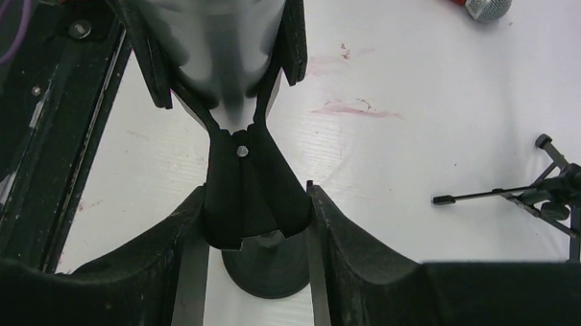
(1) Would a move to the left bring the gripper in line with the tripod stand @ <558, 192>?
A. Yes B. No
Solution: B
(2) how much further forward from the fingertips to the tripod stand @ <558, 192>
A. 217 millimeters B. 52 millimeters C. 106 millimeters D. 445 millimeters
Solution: C
